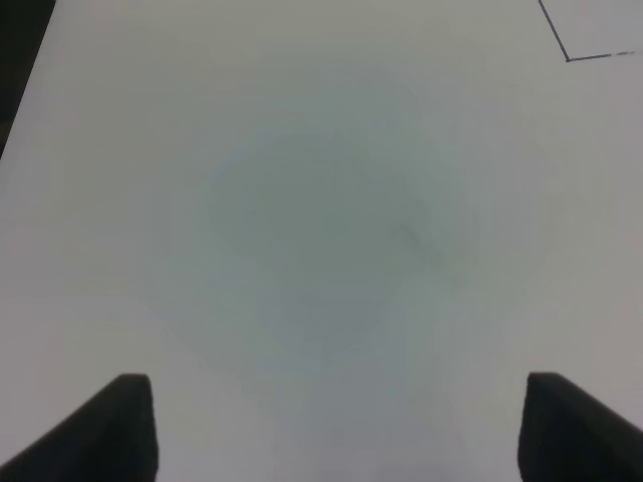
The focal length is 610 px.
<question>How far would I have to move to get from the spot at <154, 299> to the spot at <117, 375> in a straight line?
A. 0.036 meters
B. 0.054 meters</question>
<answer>B.</answer>
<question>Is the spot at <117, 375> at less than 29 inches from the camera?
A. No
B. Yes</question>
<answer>B.</answer>
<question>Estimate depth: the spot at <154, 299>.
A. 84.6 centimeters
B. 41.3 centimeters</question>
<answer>B.</answer>
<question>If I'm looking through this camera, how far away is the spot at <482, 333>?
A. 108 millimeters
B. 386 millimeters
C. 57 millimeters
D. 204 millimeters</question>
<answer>B.</answer>
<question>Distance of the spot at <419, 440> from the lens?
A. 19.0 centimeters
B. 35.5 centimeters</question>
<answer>B.</answer>
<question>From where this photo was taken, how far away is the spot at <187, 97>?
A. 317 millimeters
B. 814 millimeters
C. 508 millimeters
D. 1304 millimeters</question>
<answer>C.</answer>
